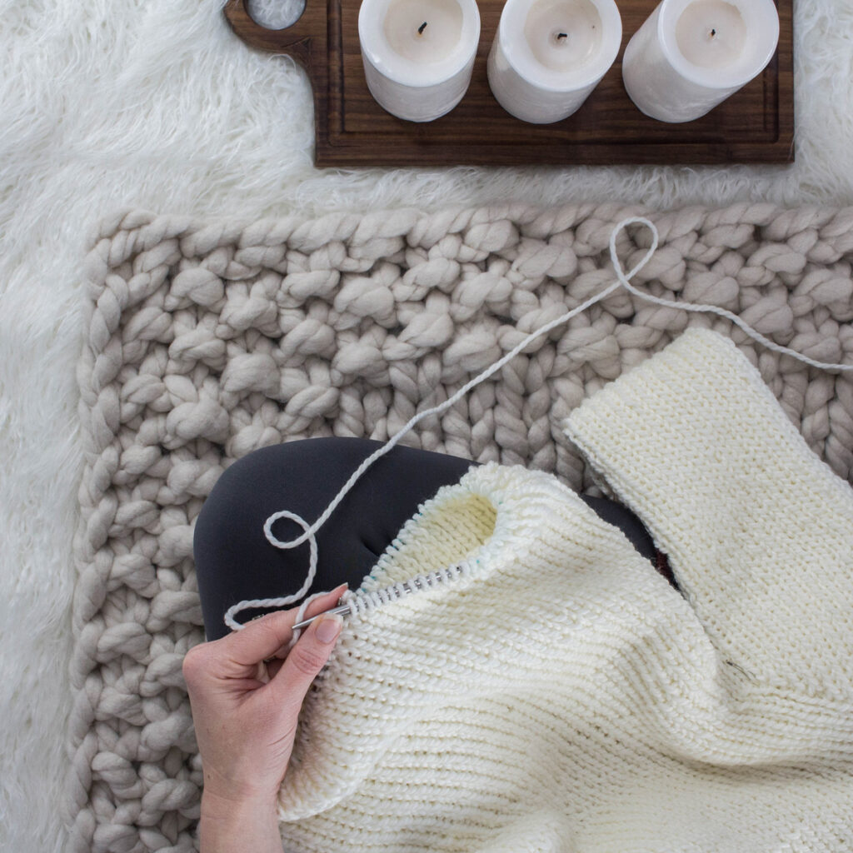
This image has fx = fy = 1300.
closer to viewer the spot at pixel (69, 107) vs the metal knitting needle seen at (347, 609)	metal knitting needle seen at (347, 609)
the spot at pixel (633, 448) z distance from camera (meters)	0.942
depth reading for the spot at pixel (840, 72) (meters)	1.034
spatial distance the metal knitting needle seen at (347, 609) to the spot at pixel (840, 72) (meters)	0.584
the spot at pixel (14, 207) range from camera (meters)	1.003
